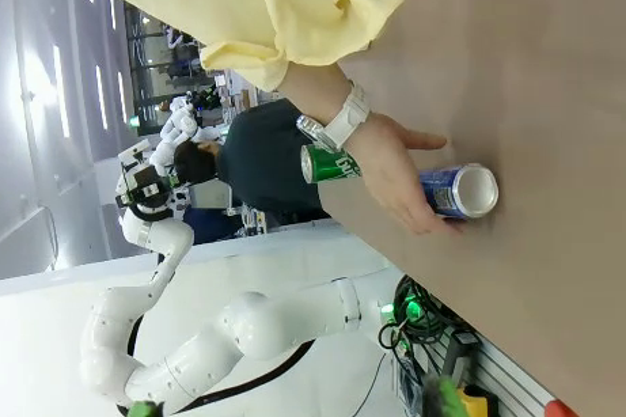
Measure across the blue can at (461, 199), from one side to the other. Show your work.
Actual size ≈ 5.3 cm
Edge pixels: (456, 166), (465, 220)
Size in the image = √((465 − 456)² + (220 − 166)²) = 55 px
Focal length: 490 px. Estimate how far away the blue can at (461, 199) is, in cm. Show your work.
Distance = focal length × actual size ÷ size in the image = 490 × 5.3 ÷ 55 = 47.2 cm
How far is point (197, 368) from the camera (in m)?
0.92
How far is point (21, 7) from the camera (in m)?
3.24
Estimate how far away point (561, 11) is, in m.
0.31
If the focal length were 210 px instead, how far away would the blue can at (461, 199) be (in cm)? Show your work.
Distance = focal length × actual size ÷ size in the image = 210 × 5.3 ÷ 55 = 20.2 cm
